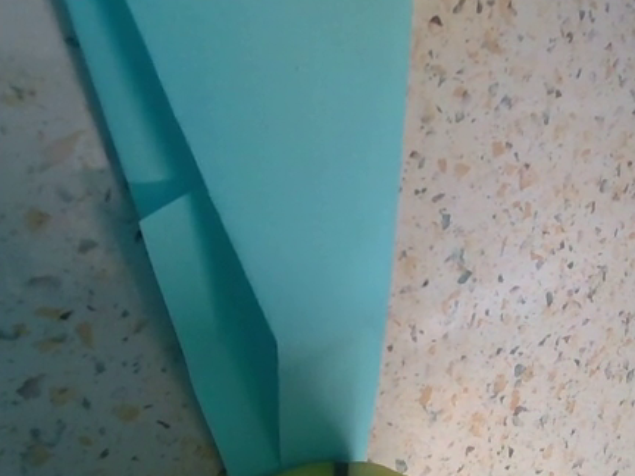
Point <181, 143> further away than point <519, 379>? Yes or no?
No.

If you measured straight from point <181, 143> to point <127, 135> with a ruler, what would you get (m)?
Somewhere around 0.006 meters.

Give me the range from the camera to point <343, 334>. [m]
Point <343, 334> sits about 0.082 meters away.

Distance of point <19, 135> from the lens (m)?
It's roughly 0.062 meters from the lens.

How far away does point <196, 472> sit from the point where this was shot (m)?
The depth is 0.078 meters.

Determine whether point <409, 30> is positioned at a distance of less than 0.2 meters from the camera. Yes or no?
Yes.

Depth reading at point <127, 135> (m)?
Point <127, 135> sits about 0.066 meters away.

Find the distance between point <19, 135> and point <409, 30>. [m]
That's roughly 0.053 meters.

